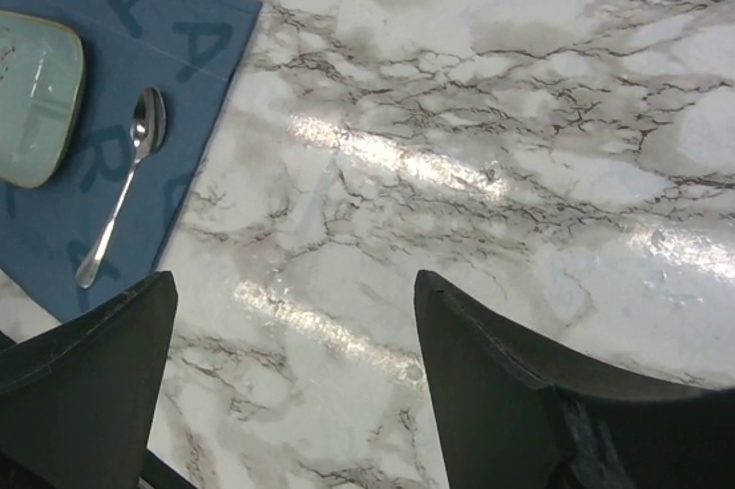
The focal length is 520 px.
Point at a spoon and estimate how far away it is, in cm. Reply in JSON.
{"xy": [148, 126], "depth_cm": 38.6}
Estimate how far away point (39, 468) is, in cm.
7.8
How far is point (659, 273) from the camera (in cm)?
25.8
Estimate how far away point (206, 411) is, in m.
0.37
